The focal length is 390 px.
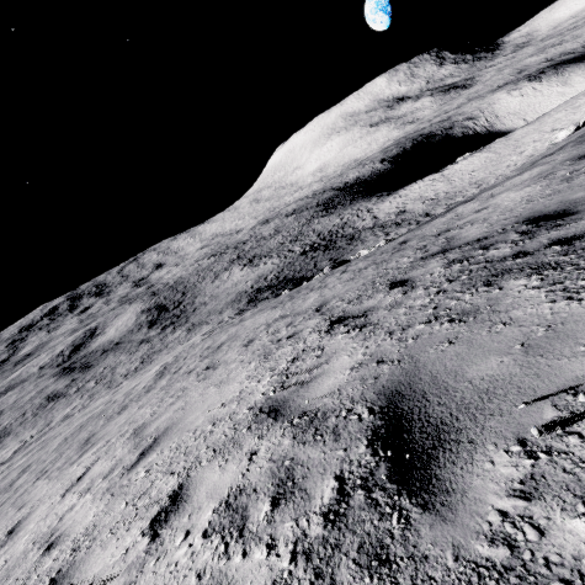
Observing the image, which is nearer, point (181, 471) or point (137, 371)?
point (181, 471)

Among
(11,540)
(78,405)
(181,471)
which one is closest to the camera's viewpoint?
(181,471)

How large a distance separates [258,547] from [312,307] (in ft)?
22.1

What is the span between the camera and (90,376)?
45.4 m

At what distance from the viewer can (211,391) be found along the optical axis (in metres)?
6.38

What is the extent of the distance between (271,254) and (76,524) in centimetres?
6559

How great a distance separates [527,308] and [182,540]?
271 cm

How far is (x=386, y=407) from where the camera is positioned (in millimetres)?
2472

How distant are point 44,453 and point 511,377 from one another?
1472cm

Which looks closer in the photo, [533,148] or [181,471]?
[181,471]

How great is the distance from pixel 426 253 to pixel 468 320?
413 centimetres

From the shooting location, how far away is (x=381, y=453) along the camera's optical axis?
205 cm

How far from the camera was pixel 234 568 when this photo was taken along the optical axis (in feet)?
6.13

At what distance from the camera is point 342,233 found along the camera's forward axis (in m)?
56.2

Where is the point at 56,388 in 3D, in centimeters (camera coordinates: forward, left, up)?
(4853, 2968, -1205)

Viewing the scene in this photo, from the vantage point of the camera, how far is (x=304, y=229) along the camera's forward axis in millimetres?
74894

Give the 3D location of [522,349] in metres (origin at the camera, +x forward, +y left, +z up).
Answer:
(2.29, -1.31, -0.32)

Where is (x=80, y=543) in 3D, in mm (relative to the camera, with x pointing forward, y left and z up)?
(3413, 1862, -2203)

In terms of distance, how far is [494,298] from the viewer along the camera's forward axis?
3.25 meters

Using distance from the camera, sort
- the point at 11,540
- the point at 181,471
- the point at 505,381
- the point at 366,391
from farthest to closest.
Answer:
1. the point at 11,540
2. the point at 181,471
3. the point at 366,391
4. the point at 505,381

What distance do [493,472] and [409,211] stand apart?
163 ft

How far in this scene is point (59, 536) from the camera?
4.06m

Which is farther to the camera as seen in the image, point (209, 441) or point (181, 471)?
point (209, 441)
